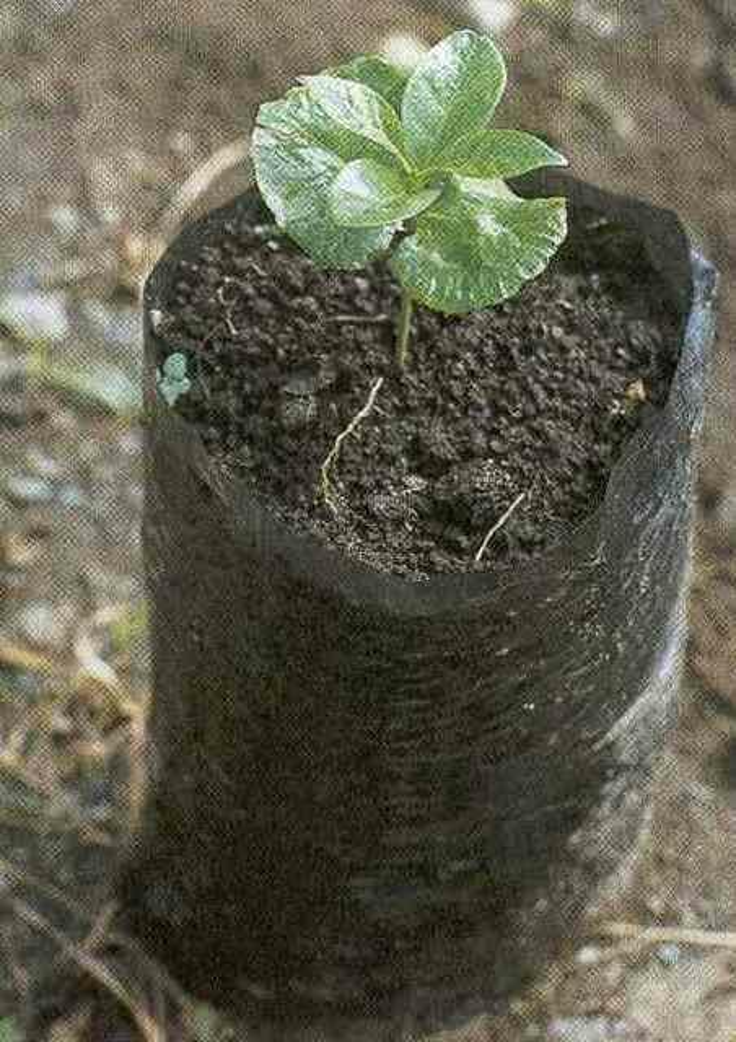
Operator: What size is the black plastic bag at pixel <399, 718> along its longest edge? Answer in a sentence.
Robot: Lengthwise, the black plastic bag at pixel <399, 718> comes in at around 8.6 inches.
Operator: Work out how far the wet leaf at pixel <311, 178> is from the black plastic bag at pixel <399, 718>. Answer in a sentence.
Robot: The distance separating the wet leaf at pixel <311, 178> and the black plastic bag at pixel <399, 718> is roughly 5.2 inches.
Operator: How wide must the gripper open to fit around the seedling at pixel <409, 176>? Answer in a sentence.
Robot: The seedling at pixel <409, 176> is approximately 2.8 inches in width.
